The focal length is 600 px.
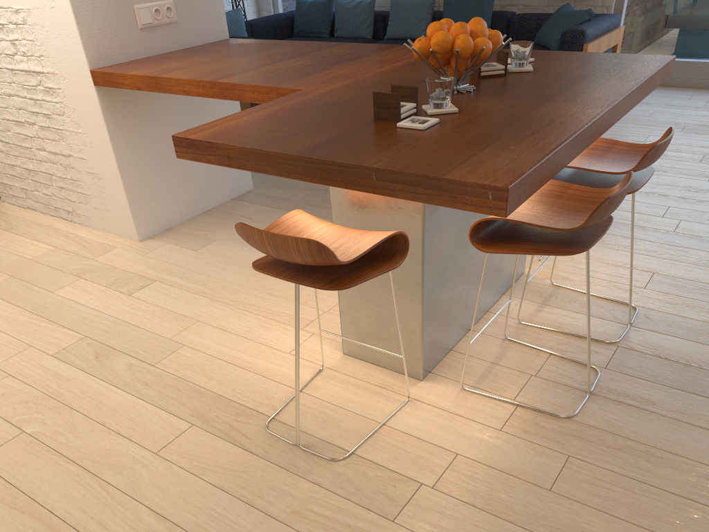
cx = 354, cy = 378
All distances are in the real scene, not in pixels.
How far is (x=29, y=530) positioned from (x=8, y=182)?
3.16m

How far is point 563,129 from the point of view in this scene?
170 cm

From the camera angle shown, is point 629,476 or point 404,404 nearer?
point 629,476

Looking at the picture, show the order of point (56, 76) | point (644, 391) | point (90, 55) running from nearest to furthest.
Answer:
point (644, 391), point (90, 55), point (56, 76)

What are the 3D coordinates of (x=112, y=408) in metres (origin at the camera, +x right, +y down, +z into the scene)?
(-0.92, 0.11, 2.29)

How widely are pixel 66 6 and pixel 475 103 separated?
7.03 feet

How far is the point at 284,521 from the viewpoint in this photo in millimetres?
1802

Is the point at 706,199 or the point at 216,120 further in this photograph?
the point at 706,199

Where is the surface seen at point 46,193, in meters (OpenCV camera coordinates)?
(-1.98, -1.19, 3.87)

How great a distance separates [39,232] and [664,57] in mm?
3504

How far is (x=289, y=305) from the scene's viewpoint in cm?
285

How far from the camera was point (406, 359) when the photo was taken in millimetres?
2301

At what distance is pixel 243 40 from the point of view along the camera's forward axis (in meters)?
3.53

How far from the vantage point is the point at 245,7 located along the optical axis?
7.76 metres

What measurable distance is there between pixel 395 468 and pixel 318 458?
10.2 inches

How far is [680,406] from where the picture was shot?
2.11 meters

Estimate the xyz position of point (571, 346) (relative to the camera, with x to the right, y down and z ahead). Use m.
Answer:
(0.88, -0.13, 2.44)

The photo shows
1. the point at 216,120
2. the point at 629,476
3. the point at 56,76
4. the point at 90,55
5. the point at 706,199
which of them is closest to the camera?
the point at 629,476

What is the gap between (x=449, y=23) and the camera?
2067 mm

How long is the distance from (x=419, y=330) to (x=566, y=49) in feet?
13.4

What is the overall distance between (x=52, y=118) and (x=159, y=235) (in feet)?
2.73

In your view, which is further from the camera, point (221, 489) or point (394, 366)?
point (394, 366)

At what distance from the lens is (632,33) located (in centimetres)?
583
